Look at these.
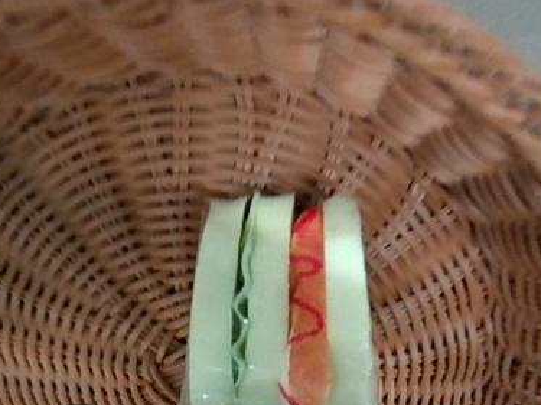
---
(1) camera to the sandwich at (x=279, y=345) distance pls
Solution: Looking through the camera, the sandwich at (x=279, y=345) is about 14.9 centimeters away.
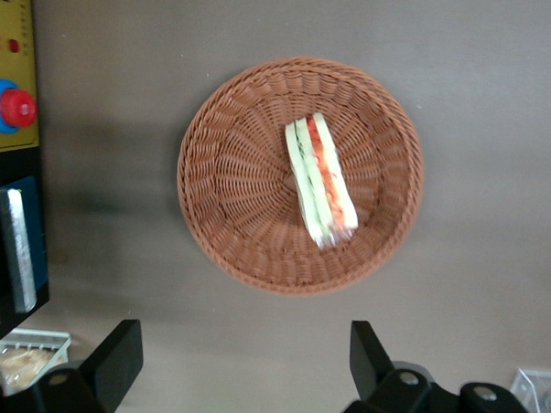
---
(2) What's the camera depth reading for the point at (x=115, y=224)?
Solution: The z-distance from the camera to the point at (x=115, y=224) is 50.5 centimeters.
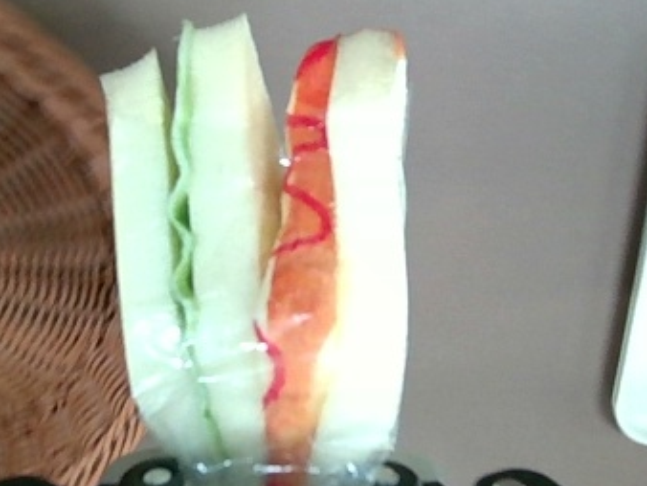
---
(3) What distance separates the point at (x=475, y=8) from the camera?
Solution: The depth of the point at (x=475, y=8) is 35.0 centimeters.
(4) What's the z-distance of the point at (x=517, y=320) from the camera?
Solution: The distance between the lens and the point at (x=517, y=320) is 42.7 centimeters.
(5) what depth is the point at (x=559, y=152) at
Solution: The z-distance from the camera to the point at (x=559, y=152) is 38.6 centimeters.
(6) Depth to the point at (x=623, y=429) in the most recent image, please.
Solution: The camera is separated from the point at (x=623, y=429) in the most recent image by 45.4 centimeters.
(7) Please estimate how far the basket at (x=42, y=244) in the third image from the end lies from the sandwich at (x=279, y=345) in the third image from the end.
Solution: The actual distance between the basket at (x=42, y=244) in the third image from the end and the sandwich at (x=279, y=345) in the third image from the end is close to 10.0 centimeters.
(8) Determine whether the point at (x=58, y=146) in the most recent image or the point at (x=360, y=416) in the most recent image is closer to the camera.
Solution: Looking at the point at (x=58, y=146) in the most recent image and the point at (x=360, y=416) in the most recent image, the camera sits closer to the point at (x=360, y=416) in the most recent image.
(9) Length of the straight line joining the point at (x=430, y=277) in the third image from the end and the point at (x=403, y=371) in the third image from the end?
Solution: The actual distance between the point at (x=430, y=277) in the third image from the end and the point at (x=403, y=371) in the third image from the end is close to 4.0 centimeters.
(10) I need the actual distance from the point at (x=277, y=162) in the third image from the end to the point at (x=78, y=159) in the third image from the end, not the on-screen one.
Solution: In the real scene, the point at (x=277, y=162) in the third image from the end and the point at (x=78, y=159) in the third image from the end are separated by 6.6 centimeters, point to point.
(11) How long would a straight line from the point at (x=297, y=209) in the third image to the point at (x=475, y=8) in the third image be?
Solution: A straight line from the point at (x=297, y=209) in the third image to the point at (x=475, y=8) in the third image would be 26.7 centimeters long.
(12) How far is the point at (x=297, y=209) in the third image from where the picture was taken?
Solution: Along the camera's viewing axis, the point at (x=297, y=209) in the third image is 11.8 centimeters out.
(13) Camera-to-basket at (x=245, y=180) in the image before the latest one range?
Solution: The basket at (x=245, y=180) in the image before the latest one lies at roughly 46.7 centimeters from the camera.
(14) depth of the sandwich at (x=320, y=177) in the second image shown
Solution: The camera's distance to the sandwich at (x=320, y=177) in the second image shown comes out to 38.4 centimeters.
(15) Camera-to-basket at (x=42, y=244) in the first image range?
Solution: The basket at (x=42, y=244) in the first image is at a depth of 20.1 centimeters.
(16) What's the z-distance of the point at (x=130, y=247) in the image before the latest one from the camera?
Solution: From the lens, the point at (x=130, y=247) in the image before the latest one is about 51.5 centimeters away.
